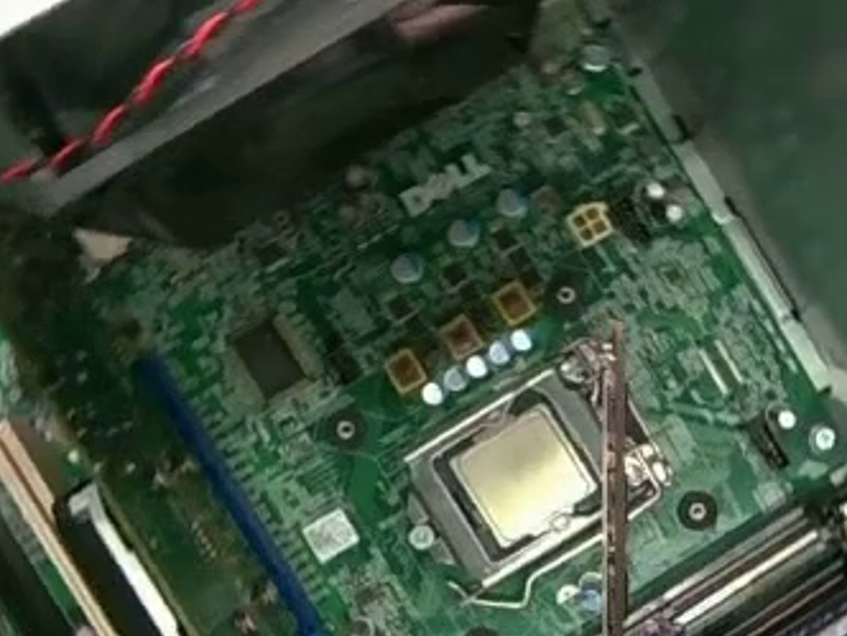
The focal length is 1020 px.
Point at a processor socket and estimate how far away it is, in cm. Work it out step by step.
Position in the image: (506, 484)
Edges: (481, 410), (559, 551)
Apparent size = √((559 - 481)² + (551 - 410)²) = 161 px
True size ≈ 4.7 cm
Distance = focal length × true size / apparent size = 1020 × 4.7 / 161 = 29.8 cm
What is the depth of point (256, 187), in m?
0.22
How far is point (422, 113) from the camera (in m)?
0.24
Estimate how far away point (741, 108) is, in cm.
25.6
